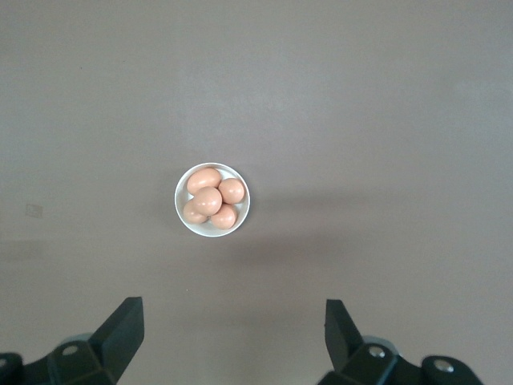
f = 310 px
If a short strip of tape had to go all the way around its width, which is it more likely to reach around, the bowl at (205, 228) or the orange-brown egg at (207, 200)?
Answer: The orange-brown egg
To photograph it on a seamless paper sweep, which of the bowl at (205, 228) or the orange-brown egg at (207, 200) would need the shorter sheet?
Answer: The orange-brown egg
